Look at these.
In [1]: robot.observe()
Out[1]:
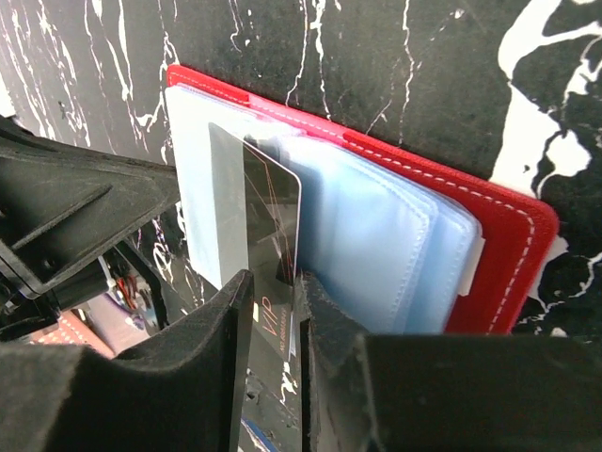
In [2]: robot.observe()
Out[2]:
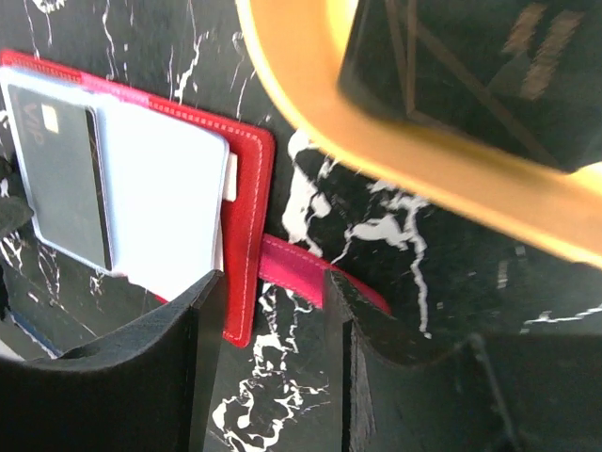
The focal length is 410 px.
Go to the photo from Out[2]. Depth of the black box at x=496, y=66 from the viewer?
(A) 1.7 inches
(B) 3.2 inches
(B)
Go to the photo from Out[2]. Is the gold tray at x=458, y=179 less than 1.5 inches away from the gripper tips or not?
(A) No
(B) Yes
(A)
